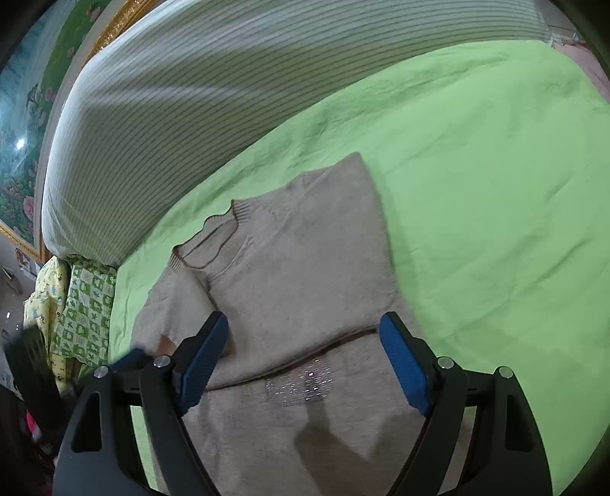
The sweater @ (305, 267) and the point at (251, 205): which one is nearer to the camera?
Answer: Looks like the sweater @ (305, 267).
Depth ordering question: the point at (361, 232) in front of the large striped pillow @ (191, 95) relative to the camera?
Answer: Yes
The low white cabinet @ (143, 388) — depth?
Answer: I don't see any low white cabinet in this image.
